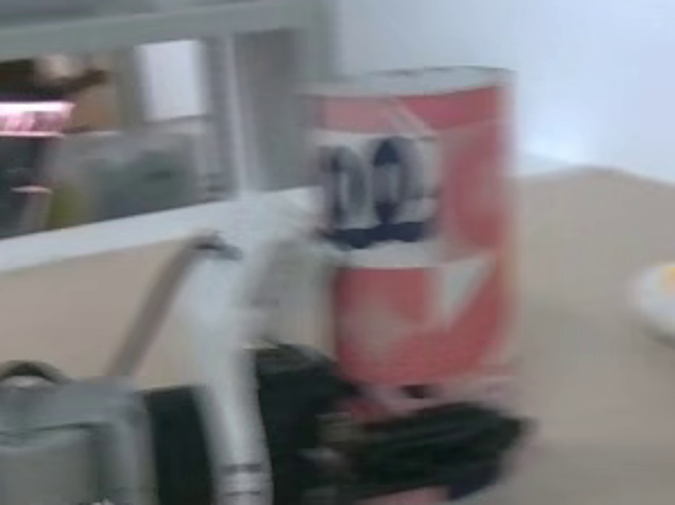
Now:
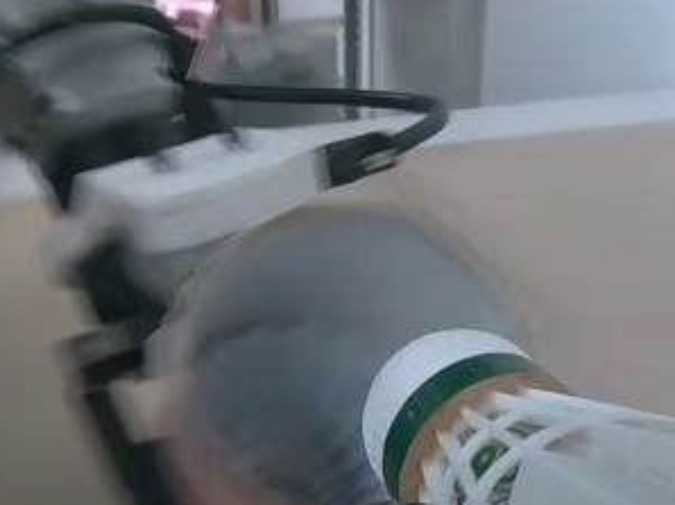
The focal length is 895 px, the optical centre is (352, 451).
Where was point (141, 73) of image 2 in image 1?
moved
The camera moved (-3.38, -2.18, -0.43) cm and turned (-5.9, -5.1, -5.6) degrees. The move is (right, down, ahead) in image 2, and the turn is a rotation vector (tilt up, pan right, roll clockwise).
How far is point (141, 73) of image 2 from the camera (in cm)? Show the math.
Same point in image 1: it moved, so can't triangulate
Estimated depth ≈ 26.4 cm
